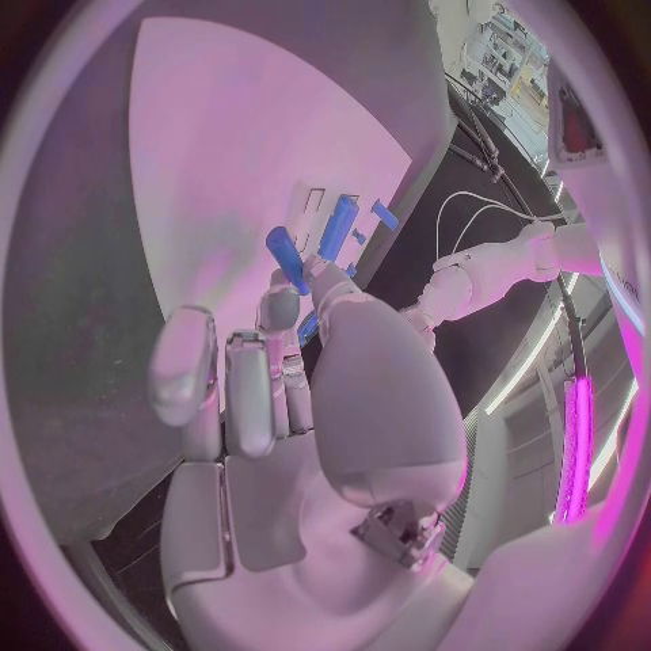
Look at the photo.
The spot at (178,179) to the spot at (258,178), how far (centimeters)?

roughly 5.2 centimetres

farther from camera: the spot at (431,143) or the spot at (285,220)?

the spot at (431,143)

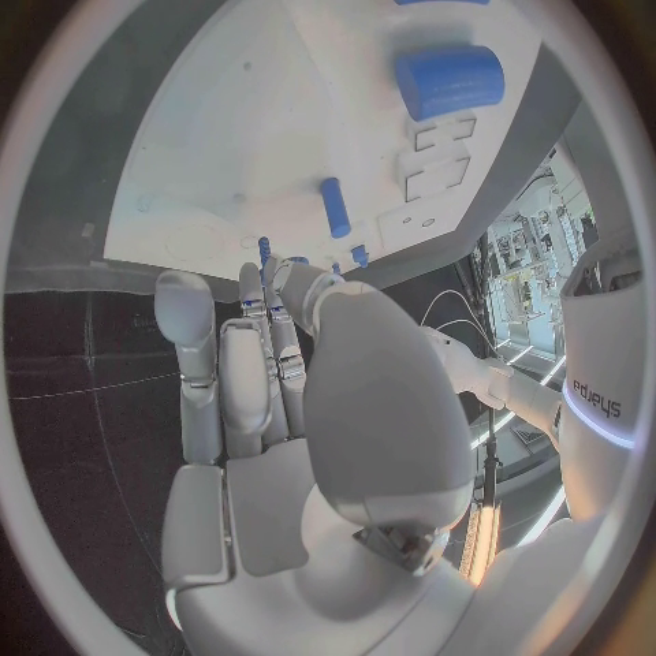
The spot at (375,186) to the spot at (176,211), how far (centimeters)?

roughly 19.2 centimetres

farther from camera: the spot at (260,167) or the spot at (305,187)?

the spot at (305,187)

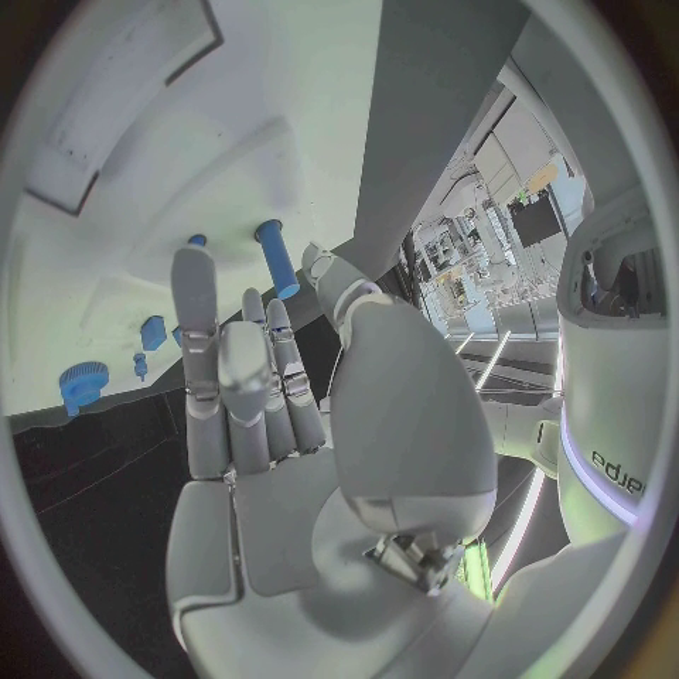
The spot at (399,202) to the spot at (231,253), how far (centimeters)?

roughly 20.7 centimetres

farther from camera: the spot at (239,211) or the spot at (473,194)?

the spot at (473,194)

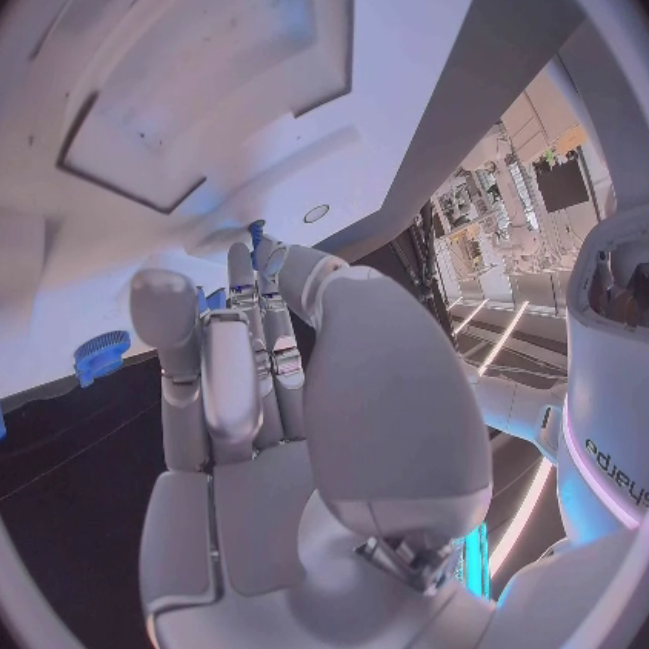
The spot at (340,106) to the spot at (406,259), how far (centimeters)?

roughly 67.1 centimetres

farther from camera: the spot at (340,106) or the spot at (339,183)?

the spot at (339,183)

